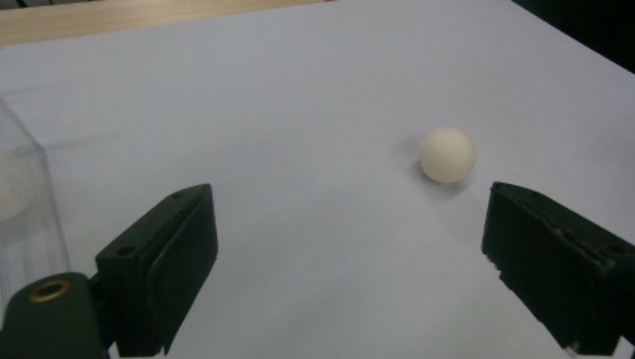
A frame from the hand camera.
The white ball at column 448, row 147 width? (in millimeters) 36 millimetres
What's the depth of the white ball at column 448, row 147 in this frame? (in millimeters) 216 millimetres
